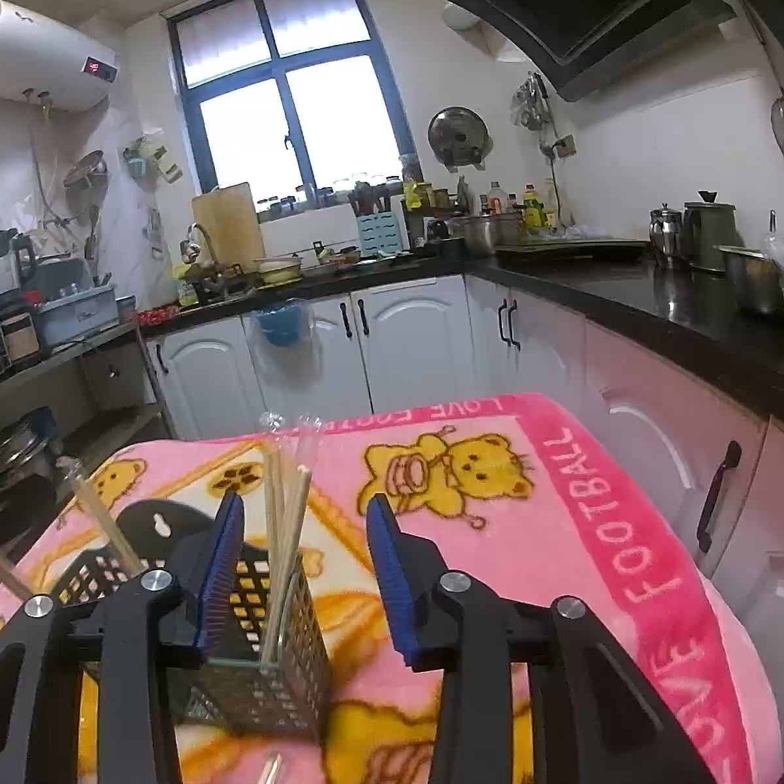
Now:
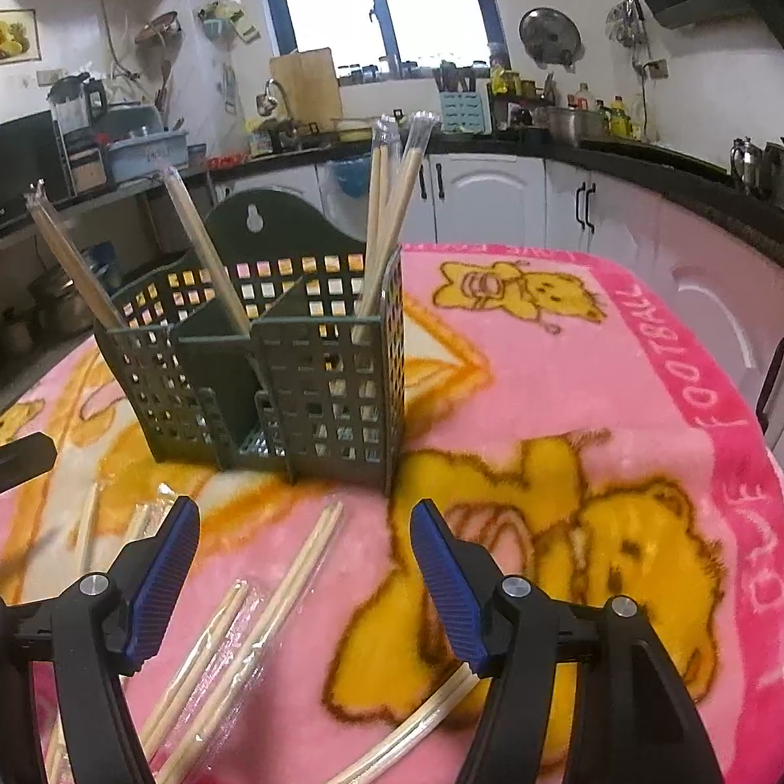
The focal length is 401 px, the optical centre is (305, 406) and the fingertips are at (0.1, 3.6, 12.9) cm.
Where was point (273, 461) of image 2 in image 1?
[218, 721]
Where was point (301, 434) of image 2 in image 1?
[236, 711]
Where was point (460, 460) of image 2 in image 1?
[381, 711]
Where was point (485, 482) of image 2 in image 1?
[404, 727]
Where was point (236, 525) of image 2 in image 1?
[197, 772]
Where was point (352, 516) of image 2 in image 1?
[291, 763]
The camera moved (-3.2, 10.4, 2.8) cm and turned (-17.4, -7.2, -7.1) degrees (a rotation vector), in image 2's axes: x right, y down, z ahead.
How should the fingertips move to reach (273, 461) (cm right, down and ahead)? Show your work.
Match in image 1: (218, 721)
Lens distortion: too large to triangulate
Estimated depth: about 24.0 cm
Right of the camera = (x - centre x) * depth / focal length = (273 - 305) * 24.0 / 401 = -1.9 cm
Down from the camera = (y - centre y) * depth / focal length = (461 - 406) * 24.0 / 401 = 3.3 cm
From the fingertips = (right, down, depth) - fingertips = (-1.9, 3.3, 24.0) - (0.1, 3.6, 12.9) = (-2.0, -0.3, 11.1) cm
Between the fingers? no
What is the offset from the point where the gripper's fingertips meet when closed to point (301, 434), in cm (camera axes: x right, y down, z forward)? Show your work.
Match in image 1: (236, 711)
Lens distortion: too large to triangulate
Estimated depth: about 21.8 cm
Right of the camera = (x - centre x) * depth / focal length = (301 - 305) * 21.8 / 401 = -0.2 cm
Down from the camera = (y - centre y) * depth / focal length = (434 - 406) * 21.8 / 401 = 1.5 cm
From the fingertips = (right, down, depth) - fingertips = (-0.2, 1.5, 21.8) - (0.1, 3.6, 12.9) = (-0.3, -2.1, 8.9) cm
Between the fingers? no
